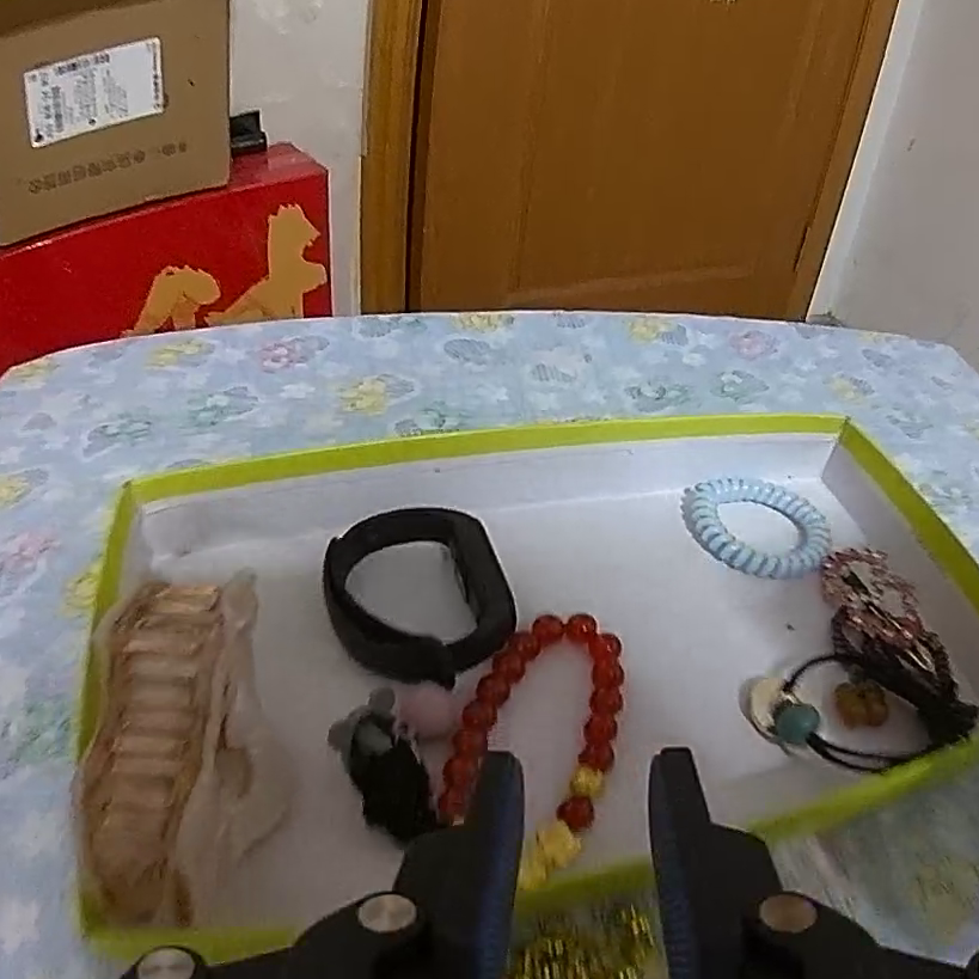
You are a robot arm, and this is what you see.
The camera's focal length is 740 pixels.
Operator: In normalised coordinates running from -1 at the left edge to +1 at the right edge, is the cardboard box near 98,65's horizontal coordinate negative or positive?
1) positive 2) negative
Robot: 2
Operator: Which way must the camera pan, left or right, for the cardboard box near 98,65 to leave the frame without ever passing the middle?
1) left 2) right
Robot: 2
